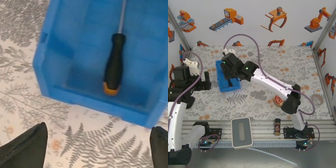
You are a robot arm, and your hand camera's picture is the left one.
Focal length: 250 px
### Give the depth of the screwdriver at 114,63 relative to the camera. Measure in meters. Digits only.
0.355

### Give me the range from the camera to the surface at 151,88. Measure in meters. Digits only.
0.364

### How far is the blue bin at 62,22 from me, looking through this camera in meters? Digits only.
0.309

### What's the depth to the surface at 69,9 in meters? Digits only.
0.321

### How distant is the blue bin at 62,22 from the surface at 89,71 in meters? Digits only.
0.098

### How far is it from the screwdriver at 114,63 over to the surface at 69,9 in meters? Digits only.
0.093

